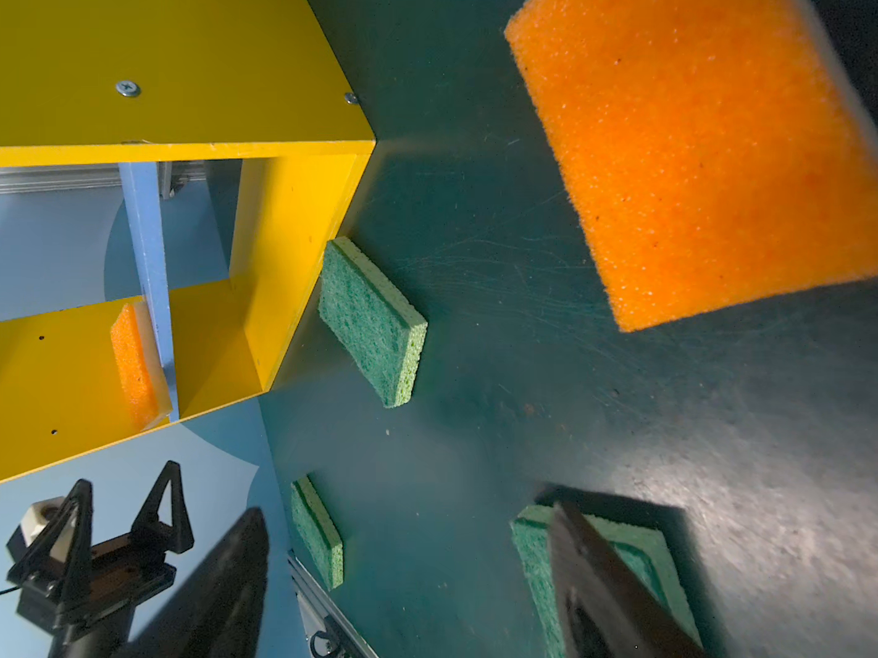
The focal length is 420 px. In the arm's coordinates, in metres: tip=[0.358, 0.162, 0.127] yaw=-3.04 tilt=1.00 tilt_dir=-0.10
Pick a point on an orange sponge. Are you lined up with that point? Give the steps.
Orange sponge: pixel (739, 191)
Where the gripper would land if it went straight down: (653, 377)
Gap right in the image ≈ 0.021 m
Gap up in the image ≈ 0.066 m
Image right, in the arm's axes = (cos(yaw), sin(yaw)) = (cos(-3.04), sin(-3.04)) = (-0.995, -0.101)
Image up, in the arm's axes = (-sin(yaw), cos(yaw)) = (0.101, -0.995)
Move = gap right · image right + gap up · image up = 0.021 · (-0.995, -0.101) + 0.066 · (0.101, -0.995) = (-0.014, -0.068) m
Goal = tip + move = (0.358, 0.162) + (-0.014, -0.068) = (0.344, 0.094) m
Distance to move = √((-0.014)² + (-0.068)²) = 0.069 m
Lined up (within 0.02 m)? 0.069 ≥ 0.02, so no
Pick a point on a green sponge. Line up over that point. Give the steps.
Green sponge: pixel (377, 325)
Where the gripper would land if it went straight down: (653, 377)
Gap right in the image ≈ -0.166 m
Gap up in the image ≈ -0.031 m, after correcting for the viewing angle (in raw pixels, the point is above the landing spot)
Image right, in the arm's axes = (cos(yaw), sin(yaw)) = (cos(-3.04), sin(-3.04)) = (-0.995, -0.101)
Image up, in the arm's axes = (-sin(yaw), cos(yaw)) = (0.101, -0.995)
Move = gap right · image right + gap up · image up = -0.166 · (-0.995, -0.101) + (-0.031) · (0.101, -0.995) = (0.162, 0.048) m
Goal = tip + move = (0.358, 0.162) + (0.162, 0.048) = (0.520, 0.210) m
Distance to move = √(0.162² + 0.048²) = 0.169 m
Lined up before moving (within 0.02 m)? 0.169 ≥ 0.02, so no
